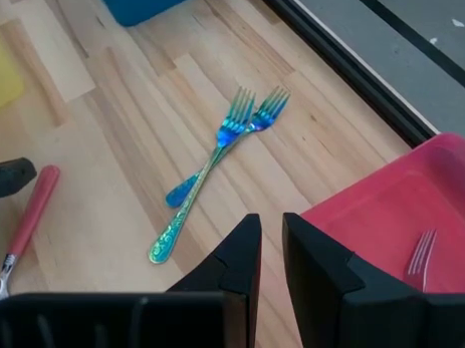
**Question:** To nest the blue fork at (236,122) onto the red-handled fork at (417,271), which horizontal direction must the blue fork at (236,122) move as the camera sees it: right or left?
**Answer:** right

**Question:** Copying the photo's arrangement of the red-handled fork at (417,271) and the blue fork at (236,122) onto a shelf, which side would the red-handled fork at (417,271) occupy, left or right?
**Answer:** right

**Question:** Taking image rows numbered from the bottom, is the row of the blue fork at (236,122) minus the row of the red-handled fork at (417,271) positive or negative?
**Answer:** positive

